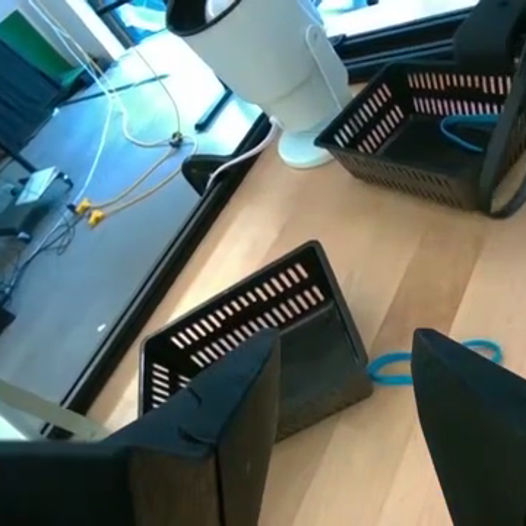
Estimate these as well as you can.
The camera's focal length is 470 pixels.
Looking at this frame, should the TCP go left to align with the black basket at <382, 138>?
nope
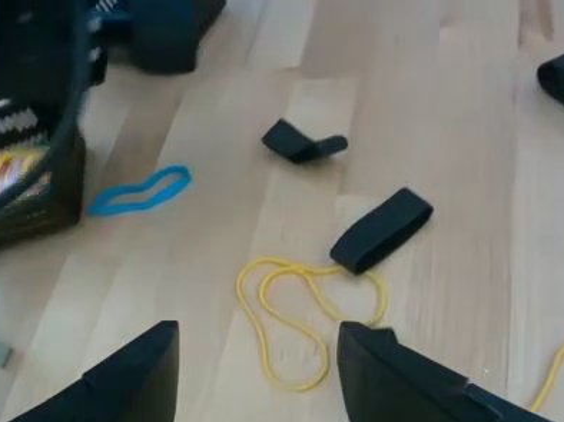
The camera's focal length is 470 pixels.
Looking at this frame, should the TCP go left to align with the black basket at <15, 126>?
yep
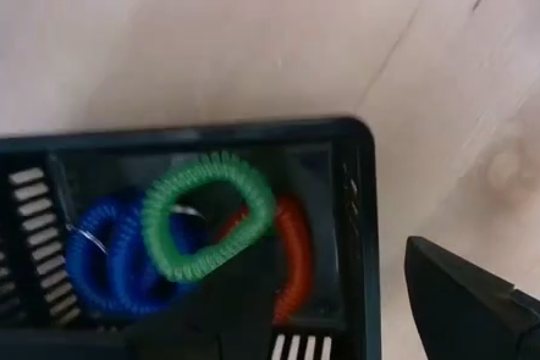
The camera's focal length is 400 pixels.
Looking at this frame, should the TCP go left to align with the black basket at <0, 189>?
yep
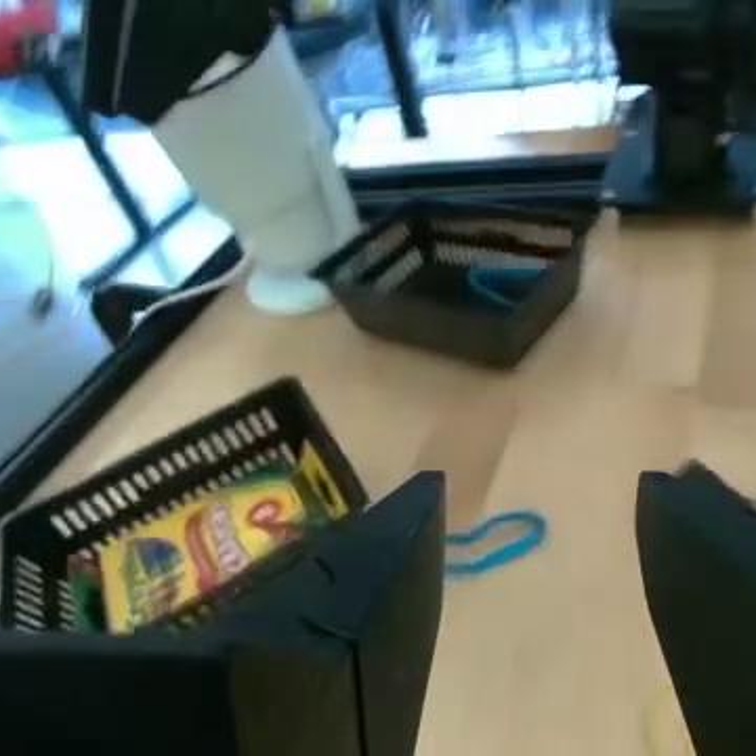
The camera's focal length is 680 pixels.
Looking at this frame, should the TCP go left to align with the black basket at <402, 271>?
yep
